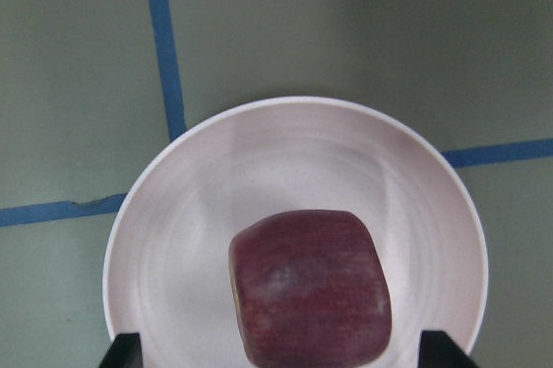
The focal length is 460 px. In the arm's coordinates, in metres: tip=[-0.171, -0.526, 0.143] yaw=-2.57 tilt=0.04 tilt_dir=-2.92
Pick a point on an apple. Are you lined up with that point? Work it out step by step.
Apple: pixel (311, 289)
Where the gripper would land: (275, 326)
Gap right in the image ≈ 0.014 m
Gap up in the image ≈ 0.015 m
Image right, in the arm's axes = (cos(yaw), sin(yaw)) = (cos(-2.57), sin(-2.57)) = (-0.841, -0.541)
Image up, in the arm's axes = (-sin(yaw), cos(yaw)) = (0.541, -0.841)
Move = gap right × image right + gap up × image up = 0.014 × (-0.841, -0.541) + 0.015 × (0.541, -0.841) = (-0.004, -0.020) m
Goal = tip + move = (-0.171, -0.526) + (-0.004, -0.020) = (-0.175, -0.546) m
Distance to move = √((-0.004)² + (-0.020)²) = 0.02040 m
Lined up (within 0.02 m)? 0.02040 ≥ 0.02, so no
